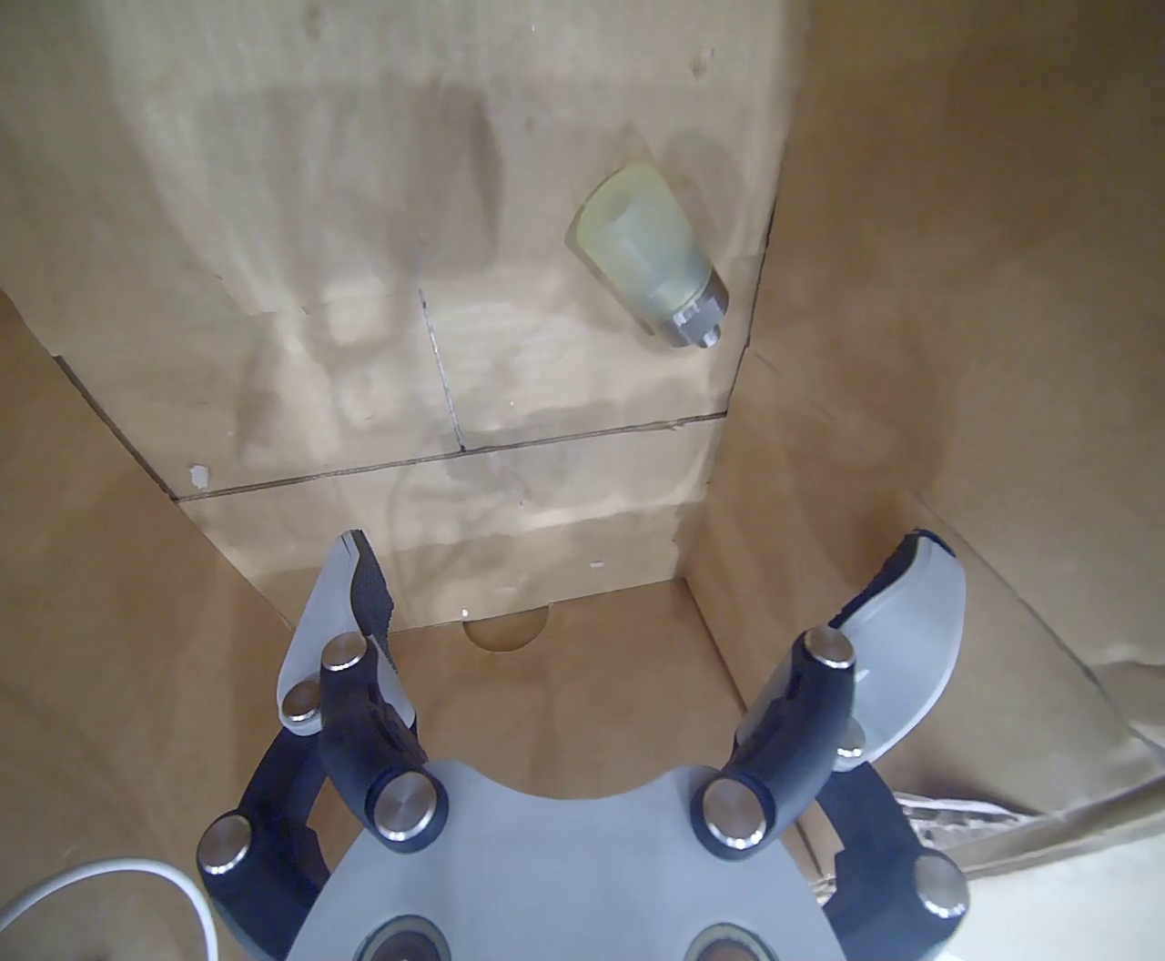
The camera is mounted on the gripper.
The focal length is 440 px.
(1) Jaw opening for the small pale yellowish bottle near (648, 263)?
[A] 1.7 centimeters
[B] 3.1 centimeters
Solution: [B] 3.1 centimeters
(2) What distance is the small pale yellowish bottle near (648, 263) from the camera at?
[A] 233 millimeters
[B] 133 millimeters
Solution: [B] 133 millimeters
